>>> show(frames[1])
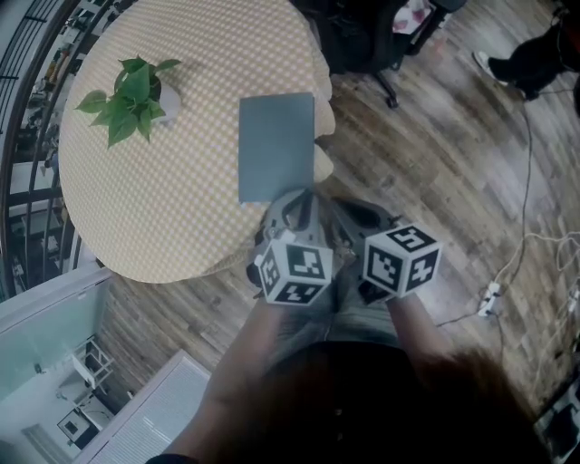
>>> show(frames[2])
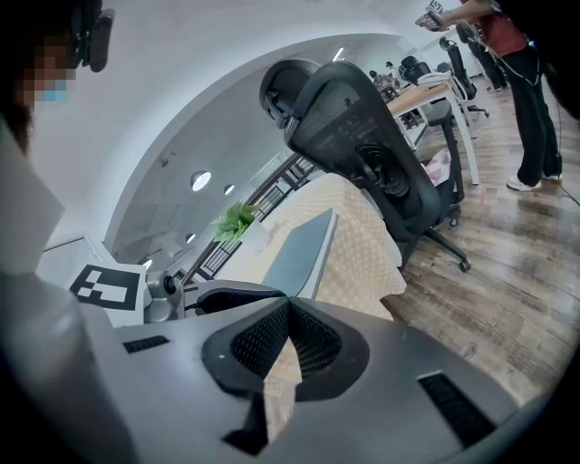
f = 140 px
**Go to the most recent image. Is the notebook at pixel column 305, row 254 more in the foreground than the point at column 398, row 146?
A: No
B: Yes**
B

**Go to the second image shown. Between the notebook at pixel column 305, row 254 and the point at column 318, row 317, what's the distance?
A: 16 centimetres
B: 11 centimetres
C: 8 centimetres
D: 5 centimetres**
A

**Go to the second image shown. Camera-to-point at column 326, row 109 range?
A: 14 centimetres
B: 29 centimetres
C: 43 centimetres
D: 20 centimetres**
B

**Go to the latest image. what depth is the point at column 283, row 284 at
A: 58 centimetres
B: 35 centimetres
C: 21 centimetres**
C

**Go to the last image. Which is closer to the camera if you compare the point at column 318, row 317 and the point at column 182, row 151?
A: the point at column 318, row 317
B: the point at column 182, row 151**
A

